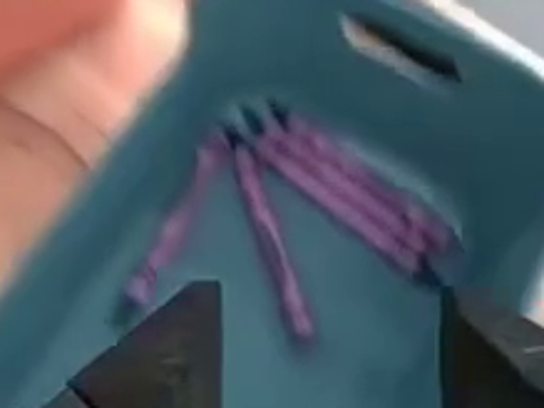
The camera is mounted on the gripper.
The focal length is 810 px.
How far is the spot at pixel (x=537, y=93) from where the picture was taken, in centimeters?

26.3 cm.

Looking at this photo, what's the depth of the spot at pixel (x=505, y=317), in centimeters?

9.4 cm.

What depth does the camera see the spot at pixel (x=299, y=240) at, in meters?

0.312 m.

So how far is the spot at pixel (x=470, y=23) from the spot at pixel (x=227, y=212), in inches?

5.7 in.

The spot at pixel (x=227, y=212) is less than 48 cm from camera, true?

Yes.

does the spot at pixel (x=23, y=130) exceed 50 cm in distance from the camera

No.

